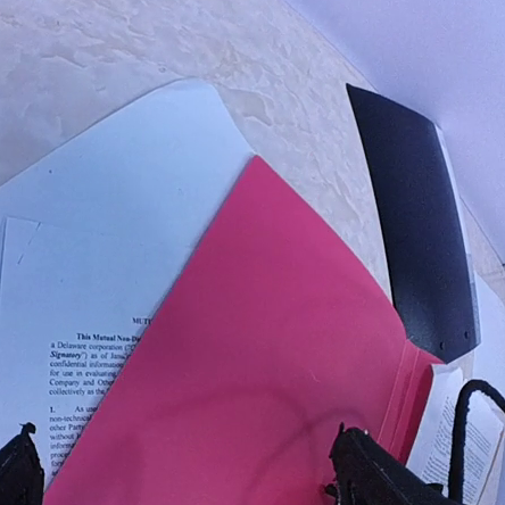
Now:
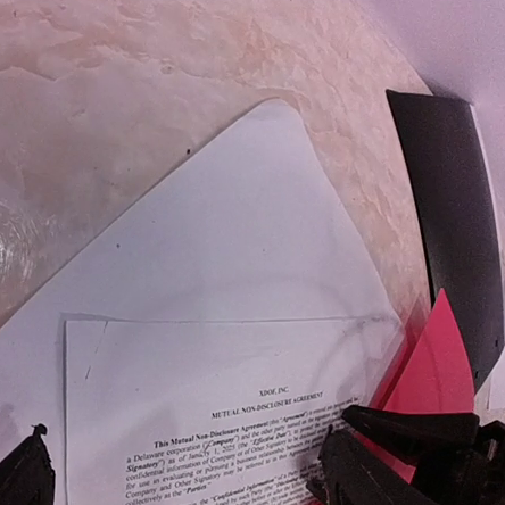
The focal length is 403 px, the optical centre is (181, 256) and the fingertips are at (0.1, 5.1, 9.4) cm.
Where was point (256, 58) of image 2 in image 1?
[229, 68]
